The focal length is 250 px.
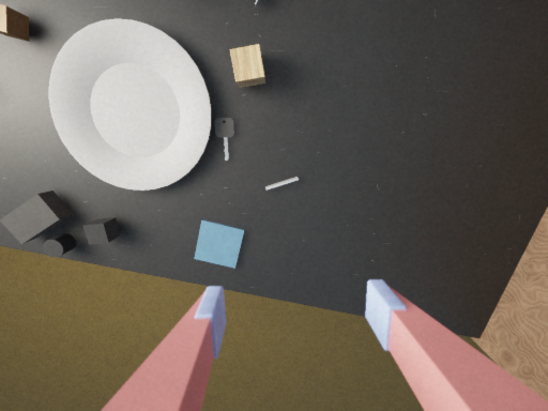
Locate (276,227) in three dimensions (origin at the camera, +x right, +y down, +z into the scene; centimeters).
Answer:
(0.4, 3.4, 39.2)

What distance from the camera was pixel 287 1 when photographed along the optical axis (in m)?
0.316

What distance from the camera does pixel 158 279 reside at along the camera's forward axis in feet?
4.759

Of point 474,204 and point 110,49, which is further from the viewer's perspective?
point 474,204

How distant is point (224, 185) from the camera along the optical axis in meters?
0.375

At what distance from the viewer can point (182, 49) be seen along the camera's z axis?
0.316m

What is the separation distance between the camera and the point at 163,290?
146.8 cm

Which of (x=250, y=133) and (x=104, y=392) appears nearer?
(x=250, y=133)

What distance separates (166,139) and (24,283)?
1.786 metres

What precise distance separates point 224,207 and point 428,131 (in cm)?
31.5

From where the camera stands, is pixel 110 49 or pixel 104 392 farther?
pixel 104 392

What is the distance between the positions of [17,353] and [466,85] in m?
2.502

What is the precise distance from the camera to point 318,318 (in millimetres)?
1514

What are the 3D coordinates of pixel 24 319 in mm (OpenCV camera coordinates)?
(-1510, 689, 1520)

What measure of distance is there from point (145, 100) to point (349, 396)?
204.9cm

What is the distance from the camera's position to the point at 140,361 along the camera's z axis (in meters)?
1.598

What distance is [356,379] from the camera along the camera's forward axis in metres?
1.631
